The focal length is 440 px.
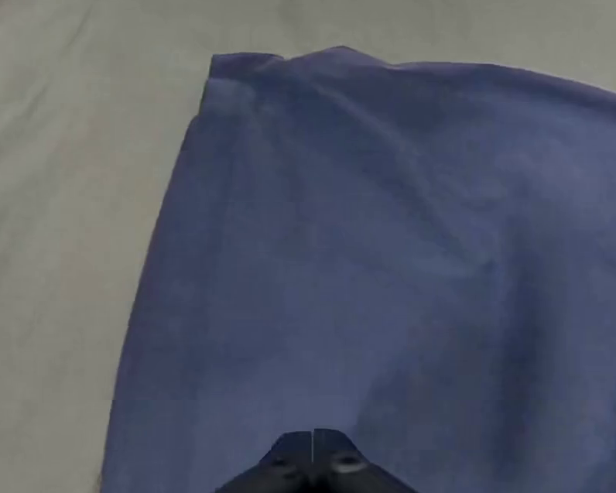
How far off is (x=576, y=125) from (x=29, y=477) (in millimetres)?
305

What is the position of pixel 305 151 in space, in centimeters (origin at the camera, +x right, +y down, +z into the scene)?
(-0.1, -4.4, 20.2)

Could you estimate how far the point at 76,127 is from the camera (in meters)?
0.21

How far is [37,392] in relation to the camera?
0.475ft

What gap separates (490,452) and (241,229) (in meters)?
0.13

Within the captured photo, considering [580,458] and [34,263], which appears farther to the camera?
[34,263]

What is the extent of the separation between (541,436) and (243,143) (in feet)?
0.59

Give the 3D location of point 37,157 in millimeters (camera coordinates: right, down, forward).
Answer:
(-142, -47, 201)

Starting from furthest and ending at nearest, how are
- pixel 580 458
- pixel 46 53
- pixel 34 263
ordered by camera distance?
1. pixel 46 53
2. pixel 34 263
3. pixel 580 458

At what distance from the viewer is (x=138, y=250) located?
0.574 feet

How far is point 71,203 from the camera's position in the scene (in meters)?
0.19

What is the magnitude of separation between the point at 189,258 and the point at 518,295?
0.449ft

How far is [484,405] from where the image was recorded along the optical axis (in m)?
0.15

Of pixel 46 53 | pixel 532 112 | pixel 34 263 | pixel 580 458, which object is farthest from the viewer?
pixel 46 53

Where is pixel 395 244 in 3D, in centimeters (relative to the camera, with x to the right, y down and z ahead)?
(3.6, -0.1, 18.0)

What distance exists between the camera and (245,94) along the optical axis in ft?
0.71

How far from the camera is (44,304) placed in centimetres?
16.3

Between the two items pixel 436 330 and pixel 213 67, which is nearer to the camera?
pixel 436 330

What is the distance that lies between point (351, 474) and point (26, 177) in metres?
0.21

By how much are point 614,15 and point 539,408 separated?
35.1cm

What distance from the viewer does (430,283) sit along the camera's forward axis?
17.3cm

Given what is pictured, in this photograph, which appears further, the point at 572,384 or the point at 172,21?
the point at 172,21

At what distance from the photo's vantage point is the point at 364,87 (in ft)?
0.70
